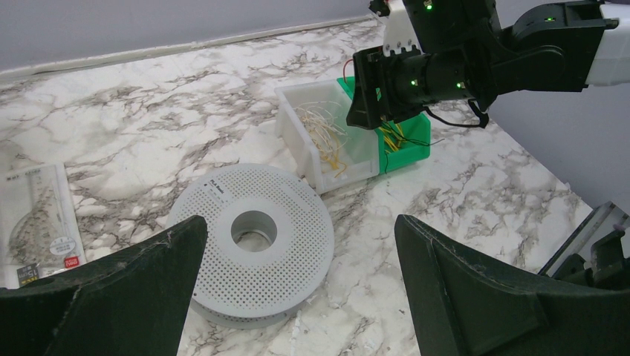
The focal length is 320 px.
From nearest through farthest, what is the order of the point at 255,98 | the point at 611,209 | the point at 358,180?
the point at 358,180 → the point at 255,98 → the point at 611,209

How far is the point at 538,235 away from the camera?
58.5cm

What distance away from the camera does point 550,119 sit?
0.706 metres

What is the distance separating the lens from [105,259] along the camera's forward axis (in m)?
0.092

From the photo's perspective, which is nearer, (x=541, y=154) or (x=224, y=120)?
(x=224, y=120)

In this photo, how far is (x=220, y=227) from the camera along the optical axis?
14.84 inches

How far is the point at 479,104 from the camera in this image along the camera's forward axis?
1.070 feet

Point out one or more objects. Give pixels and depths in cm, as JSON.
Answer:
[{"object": "spool", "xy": [223, 223], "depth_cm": 38.1}]

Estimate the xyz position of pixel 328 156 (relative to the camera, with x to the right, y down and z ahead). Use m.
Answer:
(0.019, -0.044, 0.560)

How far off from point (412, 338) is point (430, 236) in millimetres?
376

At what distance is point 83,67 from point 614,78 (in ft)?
2.394

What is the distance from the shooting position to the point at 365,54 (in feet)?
1.296

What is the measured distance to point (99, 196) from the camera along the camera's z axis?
43.0 cm

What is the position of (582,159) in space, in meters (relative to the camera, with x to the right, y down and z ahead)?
(0.571, -0.047, 0.688)

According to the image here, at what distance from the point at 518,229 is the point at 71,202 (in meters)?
0.709

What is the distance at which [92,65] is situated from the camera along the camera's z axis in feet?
1.852

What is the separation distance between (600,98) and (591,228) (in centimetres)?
25.6

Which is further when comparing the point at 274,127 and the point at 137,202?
the point at 274,127
